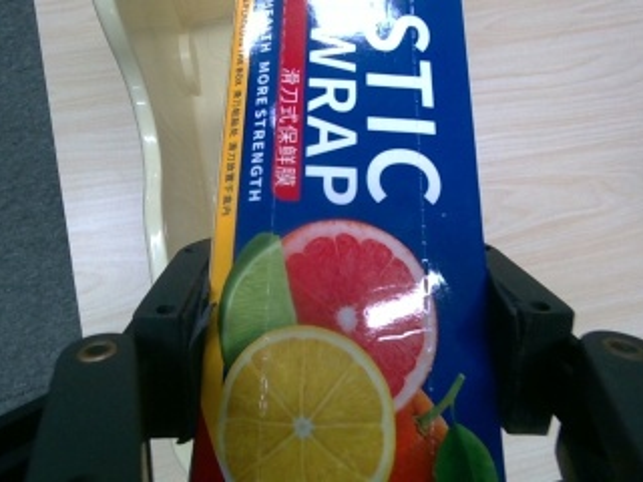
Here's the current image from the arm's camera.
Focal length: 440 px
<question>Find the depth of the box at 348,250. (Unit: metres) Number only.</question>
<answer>0.085</answer>
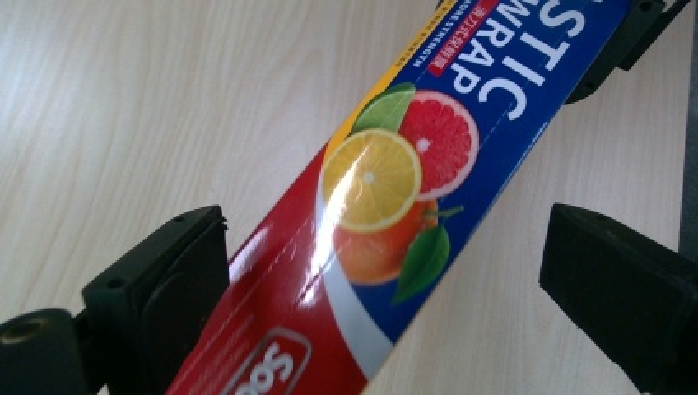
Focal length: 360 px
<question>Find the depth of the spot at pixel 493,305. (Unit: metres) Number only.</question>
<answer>0.209</answer>
